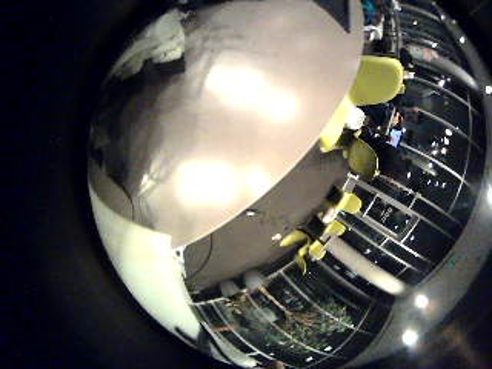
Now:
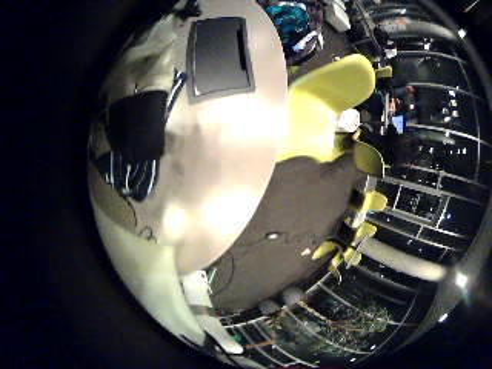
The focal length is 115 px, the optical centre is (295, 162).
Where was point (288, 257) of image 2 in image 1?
[259, 238]
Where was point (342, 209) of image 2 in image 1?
[317, 202]
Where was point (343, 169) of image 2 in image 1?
[330, 164]
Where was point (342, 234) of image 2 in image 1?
[312, 226]
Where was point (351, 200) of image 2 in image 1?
[328, 196]
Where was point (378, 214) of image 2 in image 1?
[348, 215]
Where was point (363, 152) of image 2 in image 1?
[361, 152]
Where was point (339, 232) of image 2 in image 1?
[309, 224]
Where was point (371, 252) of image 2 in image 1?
[335, 250]
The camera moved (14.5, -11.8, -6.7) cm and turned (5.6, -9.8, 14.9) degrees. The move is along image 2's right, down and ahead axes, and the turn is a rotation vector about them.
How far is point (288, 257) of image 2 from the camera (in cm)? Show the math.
In image 1: (259, 238)
Lens distortion: too large to triangulate
Depth by eye ≈ 152.8 cm
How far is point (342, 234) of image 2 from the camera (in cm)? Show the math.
In image 1: (312, 226)
Lens distortion: too large to triangulate
Depth by eye ≈ 250.5 cm
